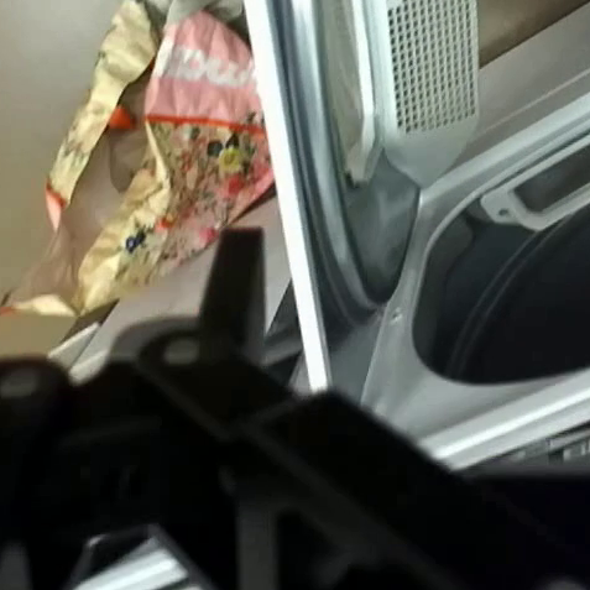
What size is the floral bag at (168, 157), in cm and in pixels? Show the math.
Real size ≈ 48.5 cm
Endpoints: (107, 308), (223, 23)
Size in pixels = √((223 − 107)² + (308 − 23)²) = 308 px
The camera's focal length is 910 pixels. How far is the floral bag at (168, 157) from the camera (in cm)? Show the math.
Depth = focal length × real size / size in pixels = 910 × 48.5 / 308 = 143.3 cm
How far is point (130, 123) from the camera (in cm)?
143.6
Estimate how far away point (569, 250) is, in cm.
114.0
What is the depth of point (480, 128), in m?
1.14
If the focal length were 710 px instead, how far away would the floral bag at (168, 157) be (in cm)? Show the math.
Depth = focal length × real size / size in pixels = 710 × 48.5 / 308 = 111.8 cm
